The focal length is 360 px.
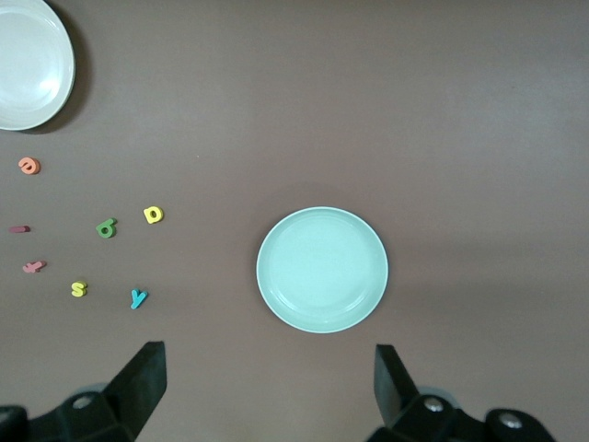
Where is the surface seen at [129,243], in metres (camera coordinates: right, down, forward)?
(-0.270, 0.034, 0.572)

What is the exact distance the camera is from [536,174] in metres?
0.527

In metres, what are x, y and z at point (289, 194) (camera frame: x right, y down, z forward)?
(-0.011, -0.042, 0.548)

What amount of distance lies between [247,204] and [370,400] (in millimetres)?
388

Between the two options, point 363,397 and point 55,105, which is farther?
point 363,397

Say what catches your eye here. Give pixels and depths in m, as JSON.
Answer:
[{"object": "green plate", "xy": [322, 268], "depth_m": 0.562}]

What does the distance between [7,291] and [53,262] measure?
0.329 ft

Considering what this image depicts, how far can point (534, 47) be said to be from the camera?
1.635ft

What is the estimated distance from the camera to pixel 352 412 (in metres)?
0.605

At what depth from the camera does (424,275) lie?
1.836 ft

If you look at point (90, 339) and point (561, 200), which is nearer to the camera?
point (561, 200)

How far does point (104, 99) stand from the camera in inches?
21.10

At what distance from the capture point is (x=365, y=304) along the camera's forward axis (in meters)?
0.557

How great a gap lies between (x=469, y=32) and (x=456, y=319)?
43.1cm

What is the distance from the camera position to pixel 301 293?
1.871ft

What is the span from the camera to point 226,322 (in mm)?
588

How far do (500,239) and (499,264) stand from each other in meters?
0.040
